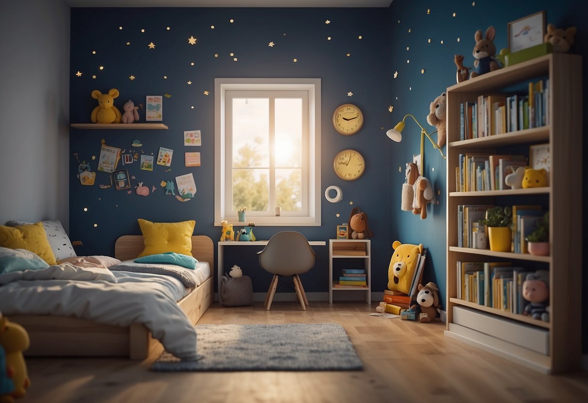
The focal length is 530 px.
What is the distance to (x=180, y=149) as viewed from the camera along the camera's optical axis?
16.5ft

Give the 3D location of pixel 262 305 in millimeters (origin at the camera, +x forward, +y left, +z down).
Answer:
(4785, 287, 933)

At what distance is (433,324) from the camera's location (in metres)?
3.88

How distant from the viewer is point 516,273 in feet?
9.36

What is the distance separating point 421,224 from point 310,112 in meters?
1.67

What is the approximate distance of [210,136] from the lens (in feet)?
16.6

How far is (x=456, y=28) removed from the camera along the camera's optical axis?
376 centimetres

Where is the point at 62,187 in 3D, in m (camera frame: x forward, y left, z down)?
(4.88, 2.12, -0.13)

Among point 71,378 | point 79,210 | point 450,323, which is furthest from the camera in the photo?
point 79,210

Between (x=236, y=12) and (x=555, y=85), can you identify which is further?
(x=236, y=12)

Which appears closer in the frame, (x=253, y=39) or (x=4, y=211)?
(x=4, y=211)

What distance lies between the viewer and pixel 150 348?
2928mm

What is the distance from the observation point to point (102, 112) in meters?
4.85

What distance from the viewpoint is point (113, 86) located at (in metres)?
5.03

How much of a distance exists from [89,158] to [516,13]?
381 cm

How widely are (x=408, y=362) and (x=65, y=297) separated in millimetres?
1856

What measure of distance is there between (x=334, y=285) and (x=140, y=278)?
198cm

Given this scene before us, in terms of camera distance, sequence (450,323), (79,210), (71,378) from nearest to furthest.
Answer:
(71,378) → (450,323) → (79,210)

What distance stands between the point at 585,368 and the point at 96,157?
4253mm

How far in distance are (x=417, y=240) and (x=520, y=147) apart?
1.47 meters

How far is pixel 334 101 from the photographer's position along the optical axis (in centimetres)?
512

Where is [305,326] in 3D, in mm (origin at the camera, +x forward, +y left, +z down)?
(3727, -78, 872)

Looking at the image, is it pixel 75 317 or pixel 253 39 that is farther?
pixel 253 39
